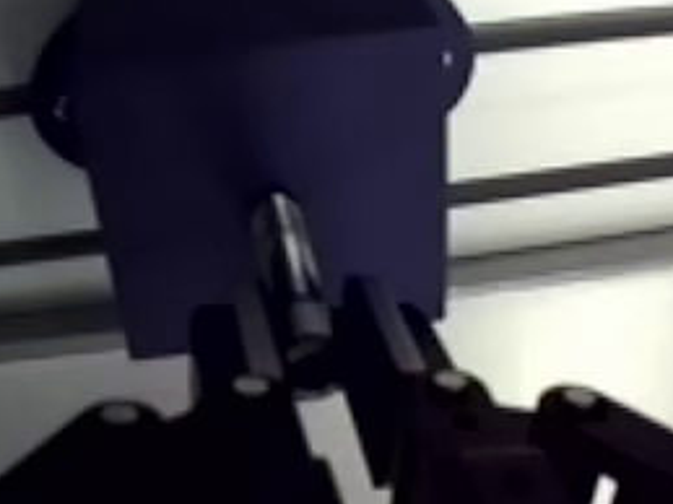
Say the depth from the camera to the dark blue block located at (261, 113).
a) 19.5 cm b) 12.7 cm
a
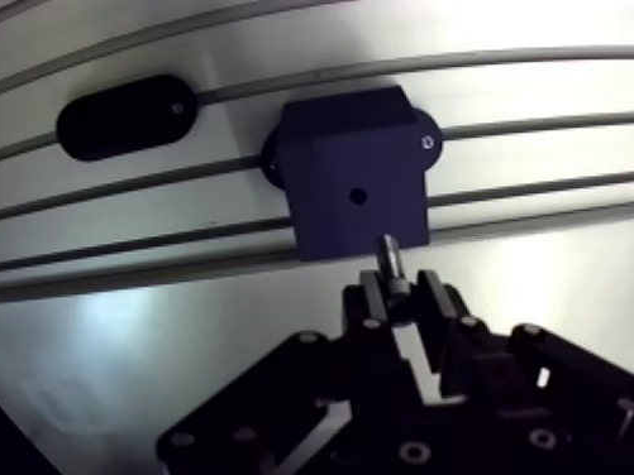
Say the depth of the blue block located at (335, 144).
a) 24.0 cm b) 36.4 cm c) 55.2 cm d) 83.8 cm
a
